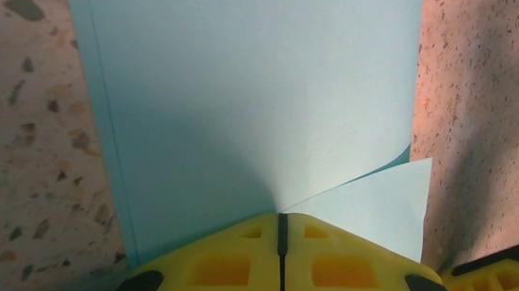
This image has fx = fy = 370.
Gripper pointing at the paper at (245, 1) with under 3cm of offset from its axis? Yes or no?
No.
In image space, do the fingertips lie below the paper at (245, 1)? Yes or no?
Yes.
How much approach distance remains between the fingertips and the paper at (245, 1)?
Approx. 0.008m.
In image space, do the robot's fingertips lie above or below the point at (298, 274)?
Above.
